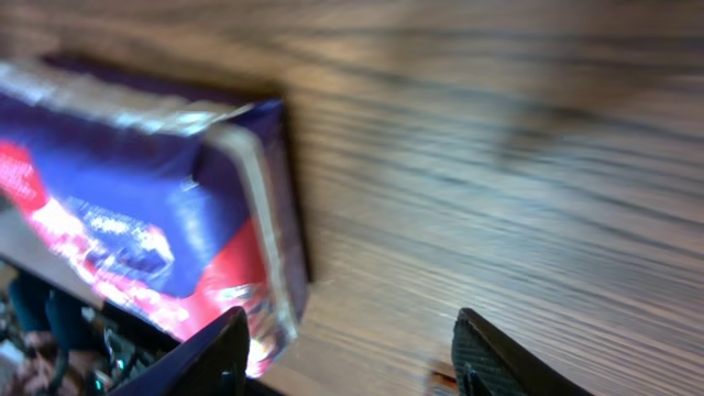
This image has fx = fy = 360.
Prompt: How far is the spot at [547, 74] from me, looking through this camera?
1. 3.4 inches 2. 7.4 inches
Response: 1.

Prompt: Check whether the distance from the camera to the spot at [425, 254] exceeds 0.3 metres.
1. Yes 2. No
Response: 2.

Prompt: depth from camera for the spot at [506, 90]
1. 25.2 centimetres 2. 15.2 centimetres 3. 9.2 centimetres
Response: 3.

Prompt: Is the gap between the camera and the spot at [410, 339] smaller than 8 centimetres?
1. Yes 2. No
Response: 2.

